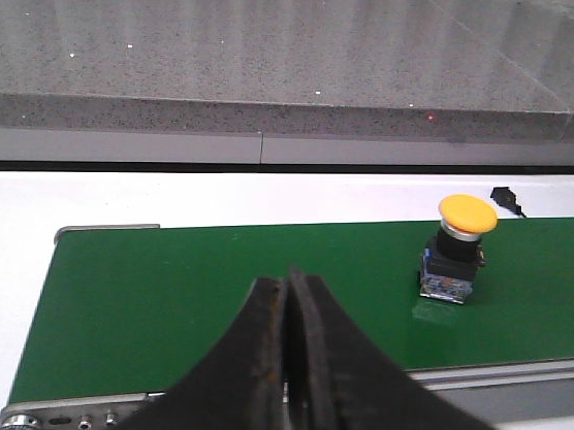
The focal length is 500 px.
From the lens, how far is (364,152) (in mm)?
623

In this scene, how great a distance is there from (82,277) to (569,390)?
0.352 meters

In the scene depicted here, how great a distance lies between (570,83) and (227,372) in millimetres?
753

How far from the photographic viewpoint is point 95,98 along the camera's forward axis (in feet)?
1.742

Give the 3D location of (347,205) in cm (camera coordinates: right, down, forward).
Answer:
(6.9, -1.1, 57.8)

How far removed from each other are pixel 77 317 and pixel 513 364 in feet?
0.944

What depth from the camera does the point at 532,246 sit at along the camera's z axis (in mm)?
434

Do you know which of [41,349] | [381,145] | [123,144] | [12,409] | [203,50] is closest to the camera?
[12,409]

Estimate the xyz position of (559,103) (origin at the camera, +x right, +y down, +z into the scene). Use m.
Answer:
(0.336, -0.138, 0.626)

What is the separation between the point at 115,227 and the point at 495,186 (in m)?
0.464

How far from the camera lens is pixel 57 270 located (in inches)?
14.45

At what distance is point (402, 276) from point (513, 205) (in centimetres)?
27.8

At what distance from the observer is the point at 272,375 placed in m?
0.078

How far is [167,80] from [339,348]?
0.545m

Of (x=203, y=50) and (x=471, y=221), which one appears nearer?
(x=471, y=221)

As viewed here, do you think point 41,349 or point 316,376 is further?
point 41,349

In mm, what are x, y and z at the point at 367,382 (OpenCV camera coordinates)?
(11, 24, 73)

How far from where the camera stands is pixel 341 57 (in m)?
0.694

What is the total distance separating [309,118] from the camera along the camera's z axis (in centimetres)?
57.1

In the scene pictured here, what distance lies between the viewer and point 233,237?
41.4 centimetres

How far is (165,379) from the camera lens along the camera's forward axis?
30.5cm

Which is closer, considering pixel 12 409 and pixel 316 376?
pixel 316 376

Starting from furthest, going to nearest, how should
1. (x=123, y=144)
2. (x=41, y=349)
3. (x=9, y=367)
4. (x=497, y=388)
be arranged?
(x=123, y=144)
(x=9, y=367)
(x=497, y=388)
(x=41, y=349)
